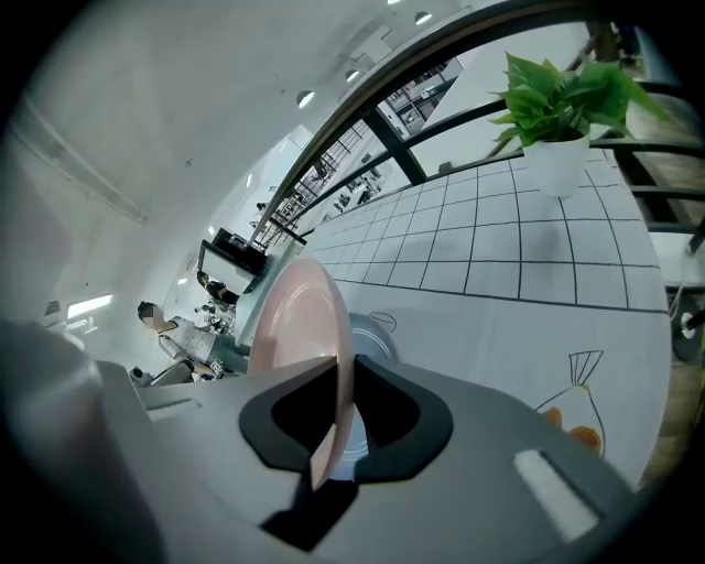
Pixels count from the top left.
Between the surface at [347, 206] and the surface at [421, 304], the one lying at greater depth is the surface at [347, 206].
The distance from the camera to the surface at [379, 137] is 47 cm.
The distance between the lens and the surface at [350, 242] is 48 cm.
